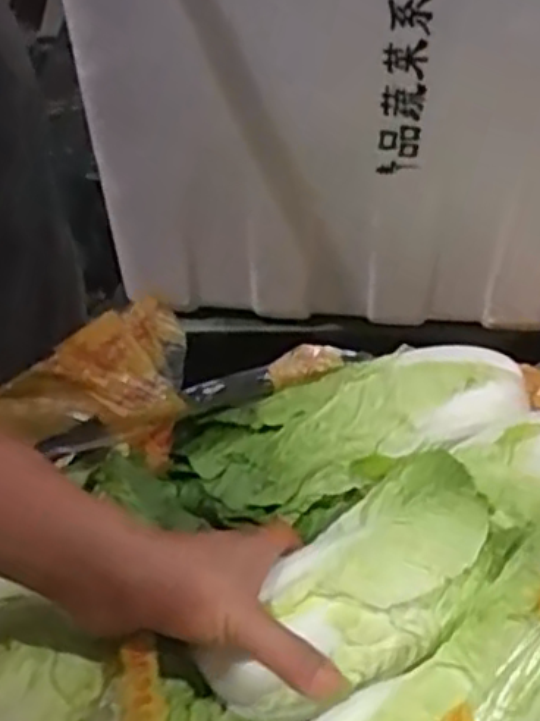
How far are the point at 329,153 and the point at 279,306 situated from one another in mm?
168

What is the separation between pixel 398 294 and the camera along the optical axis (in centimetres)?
78.1

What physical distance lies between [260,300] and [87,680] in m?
0.401

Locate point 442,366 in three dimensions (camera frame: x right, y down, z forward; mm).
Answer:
(131, 5, 667)

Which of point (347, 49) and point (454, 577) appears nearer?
point (454, 577)

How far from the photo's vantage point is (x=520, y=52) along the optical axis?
1.970 feet

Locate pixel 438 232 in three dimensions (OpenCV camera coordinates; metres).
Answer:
(0.138, -0.105, 0.727)

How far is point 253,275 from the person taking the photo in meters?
0.779

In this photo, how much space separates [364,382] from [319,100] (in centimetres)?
20.7

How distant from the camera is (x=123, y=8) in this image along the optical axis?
622mm

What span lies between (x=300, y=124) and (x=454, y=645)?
38.7cm

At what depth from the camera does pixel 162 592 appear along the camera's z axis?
1.483 feet

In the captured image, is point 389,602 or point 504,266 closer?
point 389,602

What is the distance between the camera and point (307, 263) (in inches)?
30.00

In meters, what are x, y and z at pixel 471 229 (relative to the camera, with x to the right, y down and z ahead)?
(0.165, -0.107, 0.721)

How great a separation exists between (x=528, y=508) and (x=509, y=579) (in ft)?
0.275

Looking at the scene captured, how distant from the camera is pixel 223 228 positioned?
0.743 metres

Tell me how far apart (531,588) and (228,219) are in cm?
38.6

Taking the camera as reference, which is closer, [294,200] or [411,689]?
[411,689]

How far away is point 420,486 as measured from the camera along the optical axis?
568mm

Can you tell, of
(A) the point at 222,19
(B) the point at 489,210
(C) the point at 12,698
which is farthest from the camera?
(B) the point at 489,210

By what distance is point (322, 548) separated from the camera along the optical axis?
537 millimetres

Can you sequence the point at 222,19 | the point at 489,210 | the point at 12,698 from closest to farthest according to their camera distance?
the point at 12,698 → the point at 222,19 → the point at 489,210
